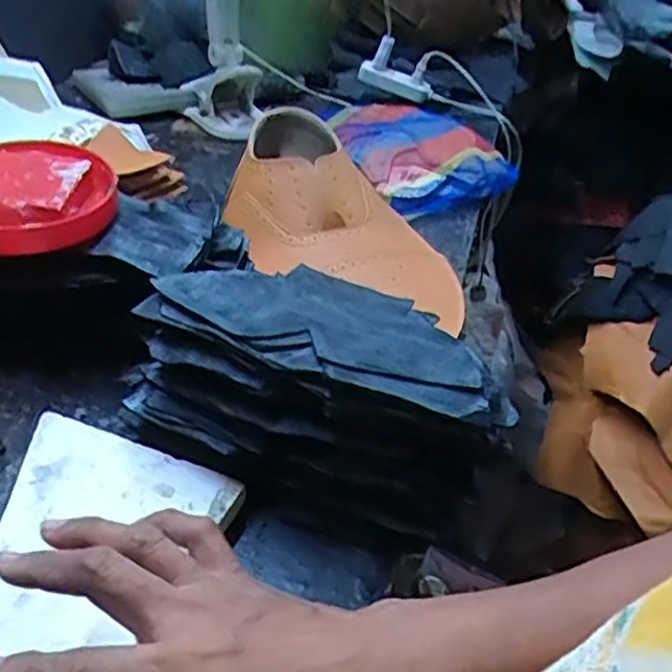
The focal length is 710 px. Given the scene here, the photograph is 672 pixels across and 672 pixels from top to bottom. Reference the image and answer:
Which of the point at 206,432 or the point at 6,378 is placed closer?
the point at 206,432

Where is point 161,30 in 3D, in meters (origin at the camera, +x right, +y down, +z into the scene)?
(-0.240, -0.418, 0.974)

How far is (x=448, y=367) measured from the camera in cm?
37.1

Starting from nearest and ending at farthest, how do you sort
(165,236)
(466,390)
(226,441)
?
(466,390), (226,441), (165,236)

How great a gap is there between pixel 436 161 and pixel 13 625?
610mm

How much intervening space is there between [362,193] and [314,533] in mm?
361

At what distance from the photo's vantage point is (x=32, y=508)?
393 mm

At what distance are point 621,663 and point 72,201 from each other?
1.415 ft

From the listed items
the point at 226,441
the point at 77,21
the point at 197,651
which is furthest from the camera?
the point at 77,21

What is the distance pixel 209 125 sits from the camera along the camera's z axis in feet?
2.886

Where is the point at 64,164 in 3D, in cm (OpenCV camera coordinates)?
(-18.8, -11.9, 49.1)

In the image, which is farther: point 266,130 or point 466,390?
point 266,130

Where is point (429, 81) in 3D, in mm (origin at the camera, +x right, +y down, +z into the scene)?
(127, -344, 963)

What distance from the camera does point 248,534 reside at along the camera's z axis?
0.411 meters

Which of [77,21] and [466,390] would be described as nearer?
[466,390]

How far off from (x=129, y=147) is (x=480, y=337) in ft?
2.328

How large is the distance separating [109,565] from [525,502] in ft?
3.525

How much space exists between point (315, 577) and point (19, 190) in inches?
12.11

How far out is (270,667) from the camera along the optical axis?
25.7 centimetres

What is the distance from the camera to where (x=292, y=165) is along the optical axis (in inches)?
24.41

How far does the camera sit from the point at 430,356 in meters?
0.378

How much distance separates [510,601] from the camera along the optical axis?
0.308 meters

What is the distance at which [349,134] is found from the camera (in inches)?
30.66
